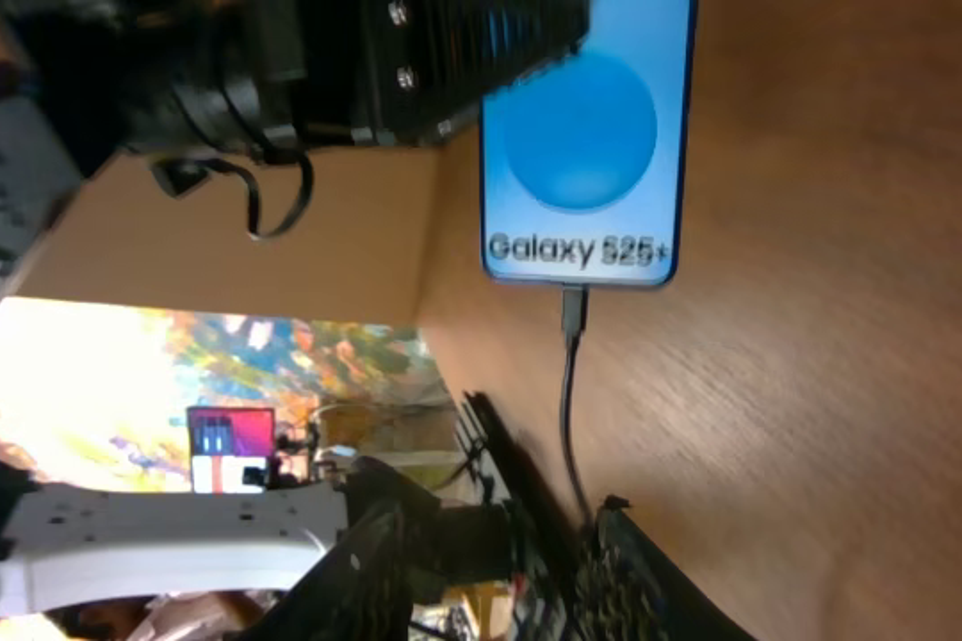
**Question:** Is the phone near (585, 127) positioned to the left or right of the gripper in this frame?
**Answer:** right

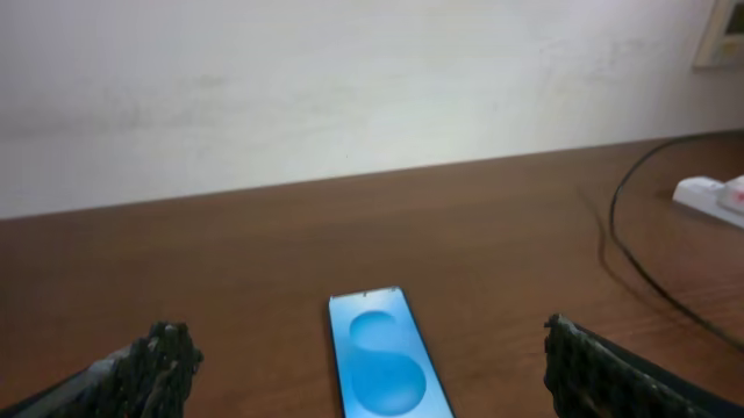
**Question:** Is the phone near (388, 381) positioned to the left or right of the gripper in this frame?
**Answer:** right

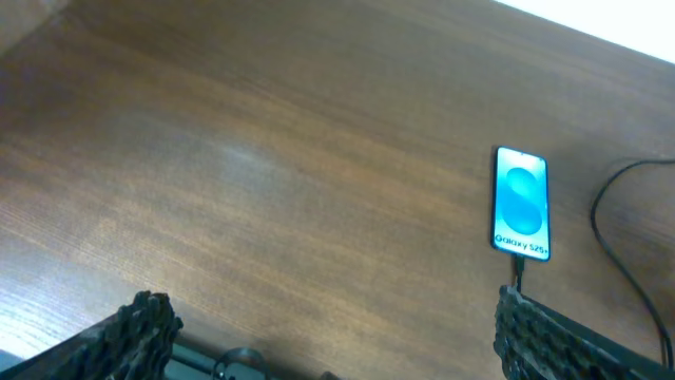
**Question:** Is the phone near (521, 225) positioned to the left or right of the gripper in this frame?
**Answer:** right

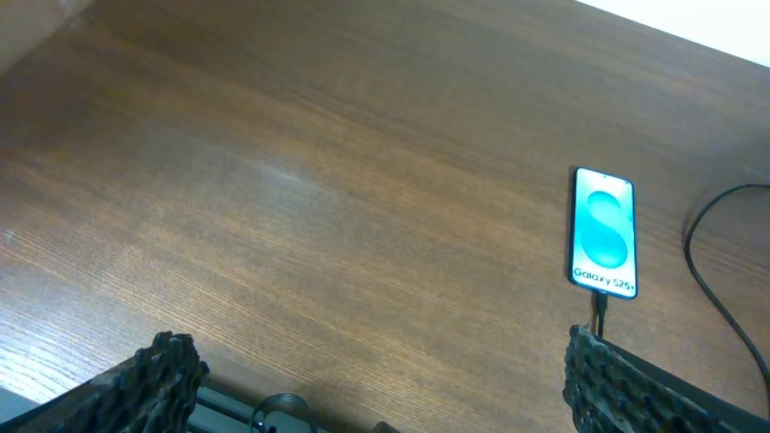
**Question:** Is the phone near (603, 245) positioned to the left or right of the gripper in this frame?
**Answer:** right

